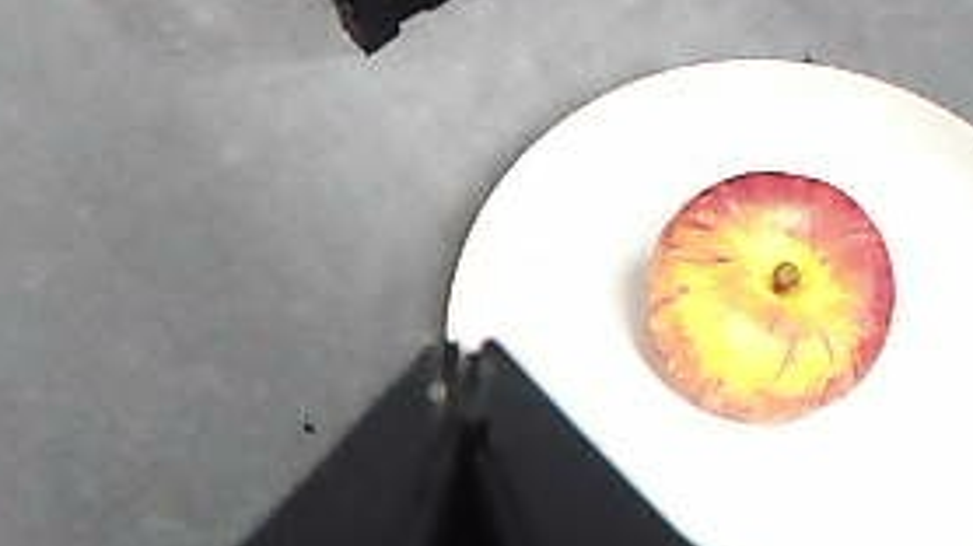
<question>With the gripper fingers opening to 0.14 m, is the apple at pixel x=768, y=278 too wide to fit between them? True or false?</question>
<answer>False</answer>
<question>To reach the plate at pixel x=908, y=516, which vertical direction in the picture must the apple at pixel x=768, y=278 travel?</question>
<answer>down</answer>
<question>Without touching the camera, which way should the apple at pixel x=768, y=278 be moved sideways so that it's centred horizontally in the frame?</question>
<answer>left</answer>
